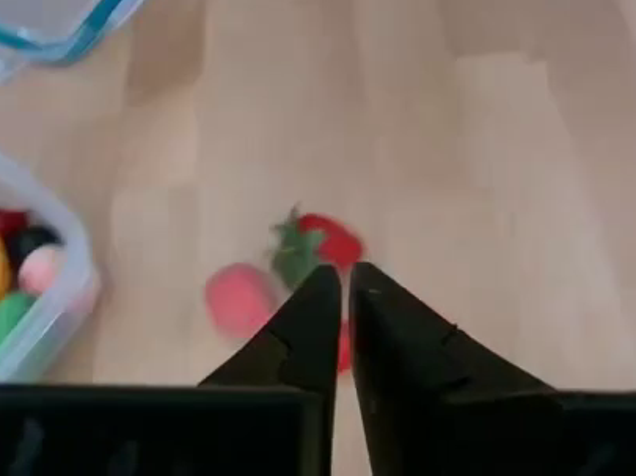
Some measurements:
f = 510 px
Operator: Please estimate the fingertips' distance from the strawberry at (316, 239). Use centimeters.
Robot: Roughly 10.5 cm.
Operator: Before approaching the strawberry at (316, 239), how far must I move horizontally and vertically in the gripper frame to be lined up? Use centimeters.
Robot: 0.3 cm left / 3.4 cm down.
